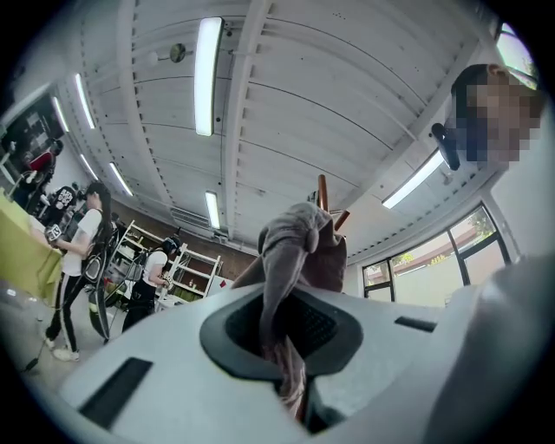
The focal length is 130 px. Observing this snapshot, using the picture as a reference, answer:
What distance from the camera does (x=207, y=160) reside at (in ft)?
6.327

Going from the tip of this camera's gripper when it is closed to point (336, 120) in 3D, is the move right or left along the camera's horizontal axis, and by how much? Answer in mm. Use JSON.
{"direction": "right", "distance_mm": 654}

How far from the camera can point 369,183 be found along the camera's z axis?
62.65 inches

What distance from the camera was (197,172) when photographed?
2152 millimetres

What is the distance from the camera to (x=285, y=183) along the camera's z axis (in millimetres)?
2070

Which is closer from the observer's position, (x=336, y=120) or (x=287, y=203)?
(x=336, y=120)

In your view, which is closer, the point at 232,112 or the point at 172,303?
the point at 232,112

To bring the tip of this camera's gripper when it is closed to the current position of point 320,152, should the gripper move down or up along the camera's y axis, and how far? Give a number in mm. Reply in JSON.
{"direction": "up", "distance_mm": 941}

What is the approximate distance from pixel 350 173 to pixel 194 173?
8.869 ft

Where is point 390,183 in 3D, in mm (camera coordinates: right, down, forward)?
(1760, -580, 1632)

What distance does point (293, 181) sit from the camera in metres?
2.019

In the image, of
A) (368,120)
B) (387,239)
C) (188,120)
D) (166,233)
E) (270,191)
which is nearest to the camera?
(368,120)

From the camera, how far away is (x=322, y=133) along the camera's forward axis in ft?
4.409

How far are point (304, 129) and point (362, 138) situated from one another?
0.718 m

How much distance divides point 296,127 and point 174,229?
4.518 meters

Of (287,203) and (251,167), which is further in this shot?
(287,203)

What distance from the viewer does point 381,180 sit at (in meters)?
1.455

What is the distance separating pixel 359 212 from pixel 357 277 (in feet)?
7.835

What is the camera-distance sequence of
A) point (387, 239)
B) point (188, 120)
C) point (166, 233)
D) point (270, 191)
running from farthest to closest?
point (166, 233) > point (387, 239) > point (270, 191) > point (188, 120)

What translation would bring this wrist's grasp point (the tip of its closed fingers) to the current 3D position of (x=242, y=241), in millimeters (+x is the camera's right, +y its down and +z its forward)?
(-1158, 631, 4017)

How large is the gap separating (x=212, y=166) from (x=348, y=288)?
486.8cm

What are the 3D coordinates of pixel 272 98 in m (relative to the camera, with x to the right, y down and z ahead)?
(-0.056, -1.327, 1.113)

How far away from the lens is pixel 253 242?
4218 millimetres

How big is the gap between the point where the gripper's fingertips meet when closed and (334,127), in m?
1.730

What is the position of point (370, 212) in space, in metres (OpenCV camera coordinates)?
(1.789, -0.163, 2.215)

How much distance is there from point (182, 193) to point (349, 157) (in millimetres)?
3518

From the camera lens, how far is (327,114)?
115.2cm
